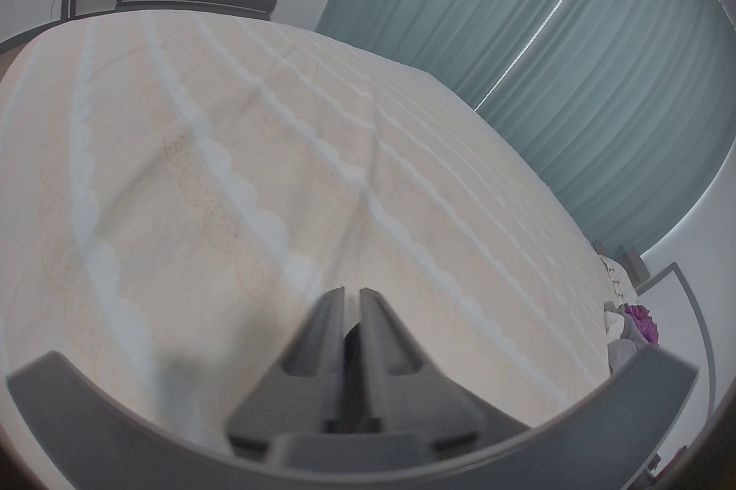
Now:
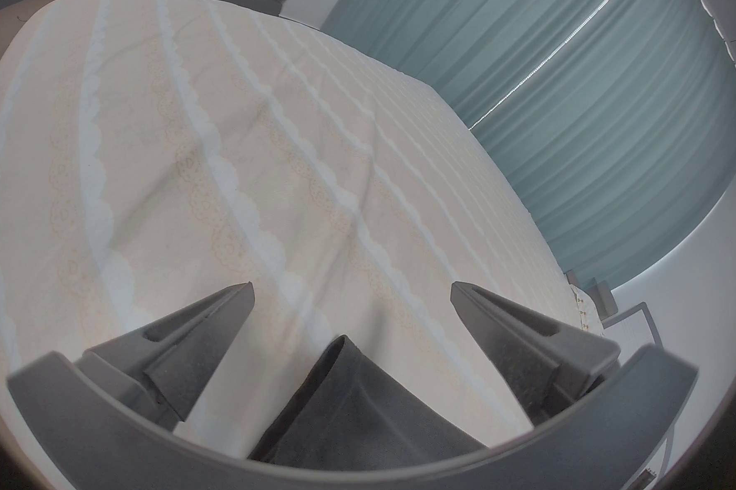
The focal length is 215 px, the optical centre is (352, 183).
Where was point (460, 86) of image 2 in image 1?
[459, 69]
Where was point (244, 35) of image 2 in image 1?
[231, 37]
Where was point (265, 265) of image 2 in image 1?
[264, 244]
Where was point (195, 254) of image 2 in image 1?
[184, 237]
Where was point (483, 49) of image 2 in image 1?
[475, 29]
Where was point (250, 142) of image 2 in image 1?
[243, 126]
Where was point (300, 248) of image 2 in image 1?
[304, 225]
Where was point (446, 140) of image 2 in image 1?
[452, 118]
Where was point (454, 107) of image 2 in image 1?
[456, 90]
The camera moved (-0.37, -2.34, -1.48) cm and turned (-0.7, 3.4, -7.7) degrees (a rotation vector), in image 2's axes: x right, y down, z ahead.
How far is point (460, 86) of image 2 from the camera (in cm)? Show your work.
Same point in image 1: (459, 69)
Lens distortion: too large to triangulate
Estimated depth ≈ 133.1 cm
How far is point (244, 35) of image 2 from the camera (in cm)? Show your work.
Same point in image 1: (231, 37)
Lens distortion: too large to triangulate
Estimated depth ≈ 24.5 cm
